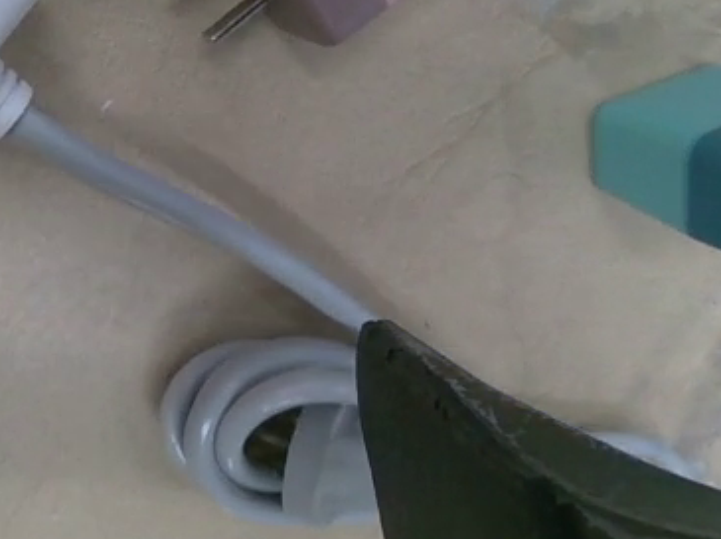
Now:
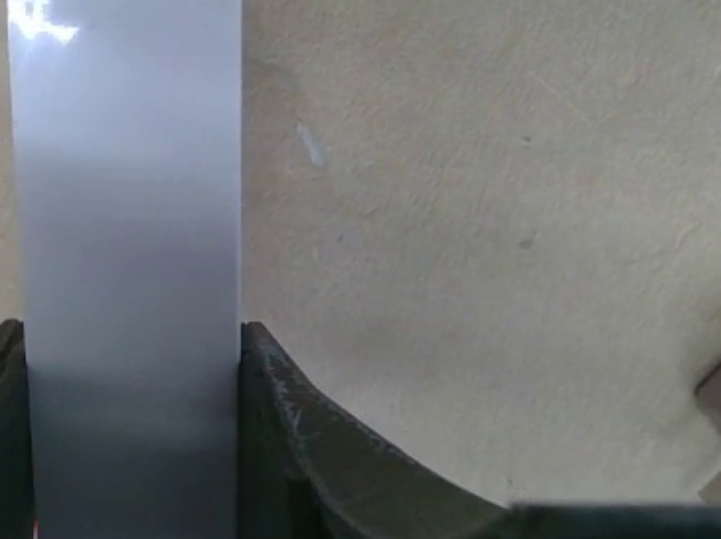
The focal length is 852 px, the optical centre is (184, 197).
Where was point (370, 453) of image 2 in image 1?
on the gripper
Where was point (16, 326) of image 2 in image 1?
on the gripper
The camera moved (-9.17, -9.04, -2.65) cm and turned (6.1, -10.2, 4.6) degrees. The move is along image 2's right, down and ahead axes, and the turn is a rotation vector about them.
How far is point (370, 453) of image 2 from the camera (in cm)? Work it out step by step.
In image 1: it moves with the camera, so can't triangulate
Depth by eye ≈ 8.7 cm
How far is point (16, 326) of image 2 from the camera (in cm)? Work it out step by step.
In image 1: it moves with the camera, so can't triangulate
Depth by eye ≈ 13.5 cm
